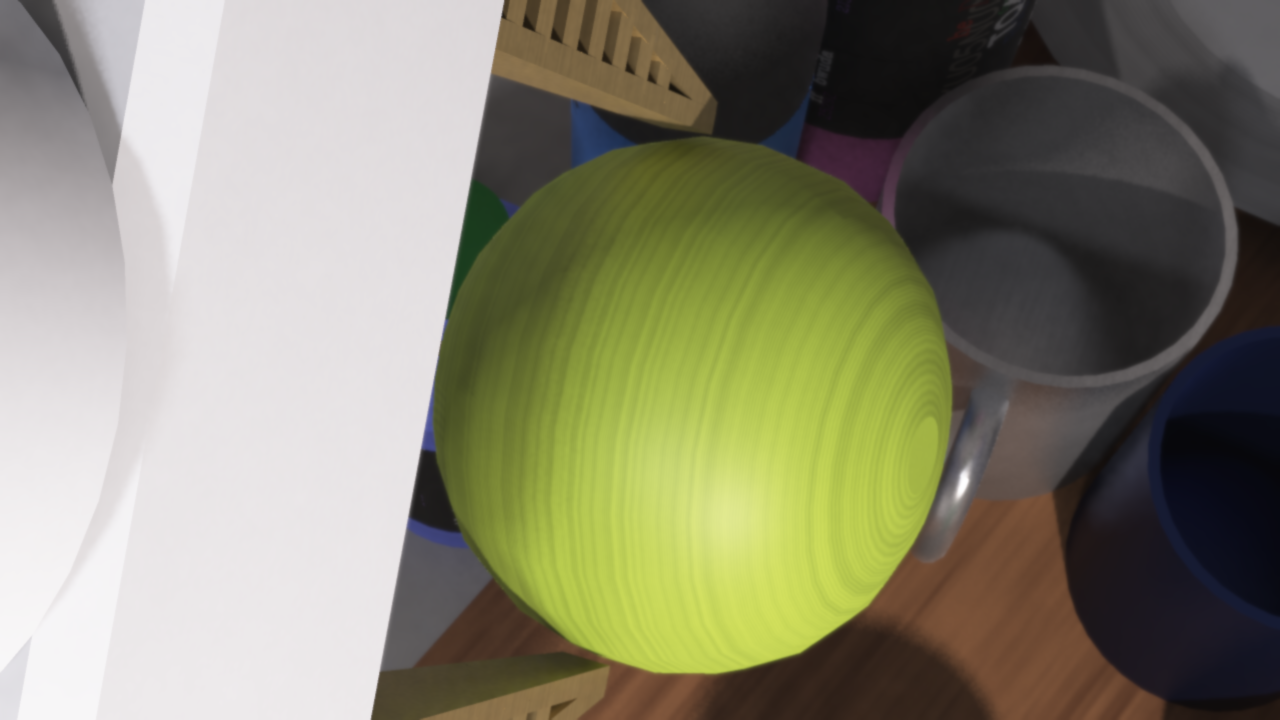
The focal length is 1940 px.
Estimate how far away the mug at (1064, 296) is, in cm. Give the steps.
True size ≈ 11.7 cm
Endpoints: (1041, 66), (1082, 475)
Size in the image = √((1082 − 1041)² + (475 − 66)²) = 411 px
Distance from the camera = focal length × true size ÷ size in the image = 1940 × 11.7 ÷ 411 = 55.2 cm
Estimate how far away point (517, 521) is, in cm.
26.0
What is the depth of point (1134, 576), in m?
0.492
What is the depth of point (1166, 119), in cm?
49.9
